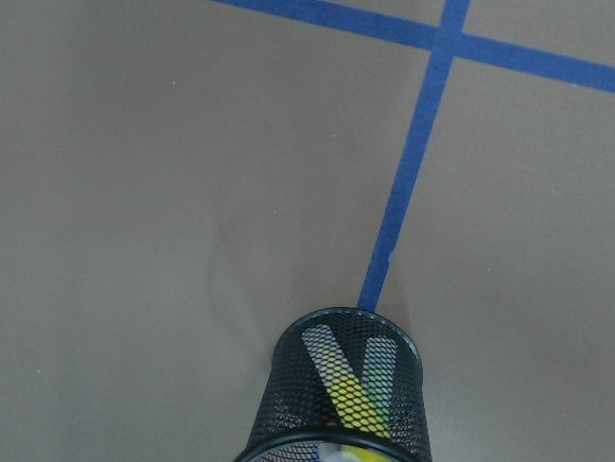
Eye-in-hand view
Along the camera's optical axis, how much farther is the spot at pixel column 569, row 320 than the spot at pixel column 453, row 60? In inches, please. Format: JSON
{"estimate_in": 1.3}

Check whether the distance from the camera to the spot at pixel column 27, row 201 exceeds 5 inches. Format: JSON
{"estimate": true}

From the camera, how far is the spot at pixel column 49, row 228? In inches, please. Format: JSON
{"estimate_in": 10.5}

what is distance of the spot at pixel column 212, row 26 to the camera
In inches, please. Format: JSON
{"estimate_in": 8.7}

